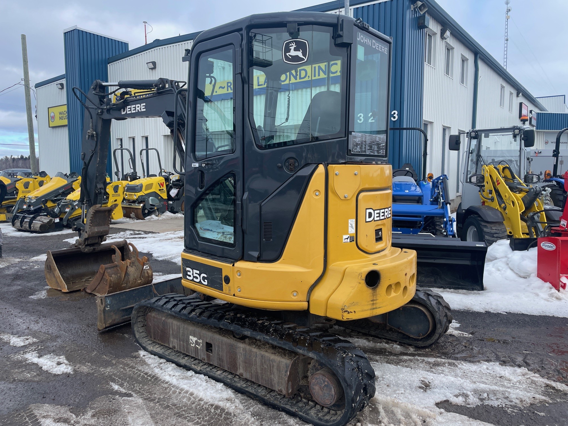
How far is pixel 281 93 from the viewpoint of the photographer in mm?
3197

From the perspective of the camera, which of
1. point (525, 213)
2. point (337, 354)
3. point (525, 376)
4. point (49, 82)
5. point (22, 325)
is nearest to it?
point (337, 354)

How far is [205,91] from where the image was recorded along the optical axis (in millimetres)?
3609

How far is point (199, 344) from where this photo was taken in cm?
377

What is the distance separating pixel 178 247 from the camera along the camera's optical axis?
369 inches

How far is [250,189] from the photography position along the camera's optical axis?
333cm

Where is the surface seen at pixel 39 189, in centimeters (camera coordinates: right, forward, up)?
(-743, 1302, 72)

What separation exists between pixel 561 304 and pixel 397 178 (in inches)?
159

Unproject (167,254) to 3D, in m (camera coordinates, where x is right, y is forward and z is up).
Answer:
(-2.39, 8.76, -0.85)

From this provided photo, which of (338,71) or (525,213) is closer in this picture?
(338,71)

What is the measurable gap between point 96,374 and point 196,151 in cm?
217

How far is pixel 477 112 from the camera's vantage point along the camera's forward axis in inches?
789

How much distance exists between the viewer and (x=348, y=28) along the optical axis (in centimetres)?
301

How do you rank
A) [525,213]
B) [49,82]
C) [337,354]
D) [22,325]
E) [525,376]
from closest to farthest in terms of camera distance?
[337,354]
[525,376]
[22,325]
[525,213]
[49,82]

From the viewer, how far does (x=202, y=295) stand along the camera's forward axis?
443 cm

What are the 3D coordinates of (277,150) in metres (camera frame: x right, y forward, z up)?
(-0.05, 3.21, 0.47)

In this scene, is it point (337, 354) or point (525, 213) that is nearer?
point (337, 354)

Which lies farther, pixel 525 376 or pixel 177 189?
pixel 177 189

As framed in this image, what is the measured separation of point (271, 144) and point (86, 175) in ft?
13.2

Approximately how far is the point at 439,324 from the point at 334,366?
1.62 metres

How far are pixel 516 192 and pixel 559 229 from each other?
6.37ft

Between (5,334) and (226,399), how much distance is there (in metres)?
3.02

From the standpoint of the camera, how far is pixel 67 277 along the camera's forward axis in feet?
21.1
